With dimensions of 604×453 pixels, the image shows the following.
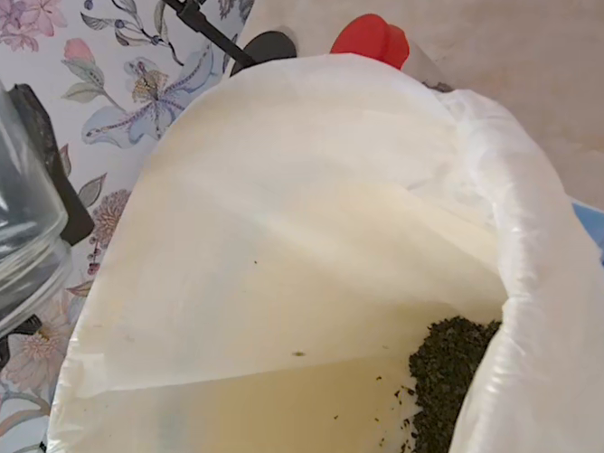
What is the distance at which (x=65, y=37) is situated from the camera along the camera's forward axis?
79.5 centimetres

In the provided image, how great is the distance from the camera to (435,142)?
0.266 meters

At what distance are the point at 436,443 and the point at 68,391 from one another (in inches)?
11.50

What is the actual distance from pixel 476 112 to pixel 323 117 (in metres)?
0.105

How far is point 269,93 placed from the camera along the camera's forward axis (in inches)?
12.42

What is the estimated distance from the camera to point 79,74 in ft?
2.674

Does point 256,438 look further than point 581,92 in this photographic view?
No

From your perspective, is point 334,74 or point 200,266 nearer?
point 334,74

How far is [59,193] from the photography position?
23.2 centimetres

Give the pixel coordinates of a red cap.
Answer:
[371, 38]

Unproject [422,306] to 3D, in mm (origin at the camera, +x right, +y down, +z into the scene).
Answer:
(95, 59, 479)

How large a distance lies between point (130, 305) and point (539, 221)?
25.4cm

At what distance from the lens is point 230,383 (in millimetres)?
414

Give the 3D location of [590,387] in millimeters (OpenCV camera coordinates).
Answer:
(101, 52, 212)

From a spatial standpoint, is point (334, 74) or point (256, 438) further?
point (256, 438)

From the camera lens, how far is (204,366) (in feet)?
1.318

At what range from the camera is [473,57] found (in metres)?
0.619

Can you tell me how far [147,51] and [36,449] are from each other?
572 millimetres
